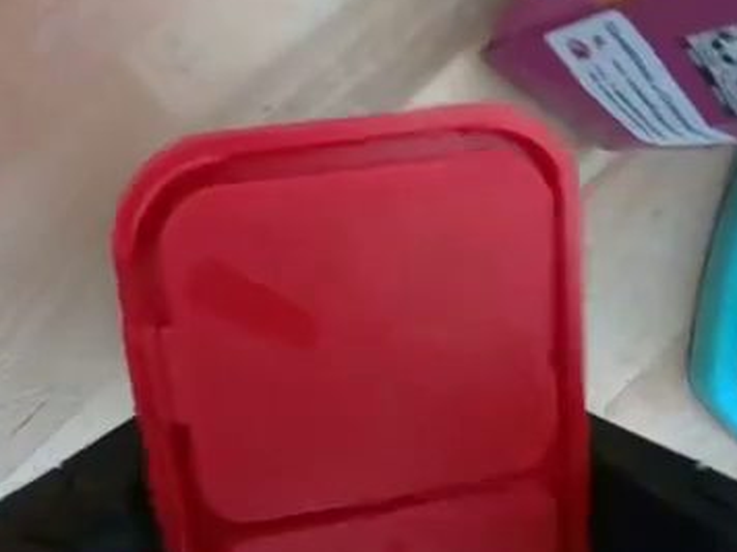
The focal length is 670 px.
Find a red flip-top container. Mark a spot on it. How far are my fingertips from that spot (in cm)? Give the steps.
Where the fingertips would meet: at (349, 408), depth ≈ 10.9 cm
Red flip-top container: at (357, 366), depth ≈ 6.7 cm
Forward = object depth − fingertip depth = 6.7 − 10.9 = -4.2 cm
Right of the fingertips ≈ -0.3 cm
Down from the fingertips ≈ -1.1 cm
Total distance = √(forward² + right² + down²) = √((-4.2)² + (-0.3)² + (-1.1)²) = 4.4 cm
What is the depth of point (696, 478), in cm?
7.1
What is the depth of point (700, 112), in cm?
11.6
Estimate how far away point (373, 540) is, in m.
0.070
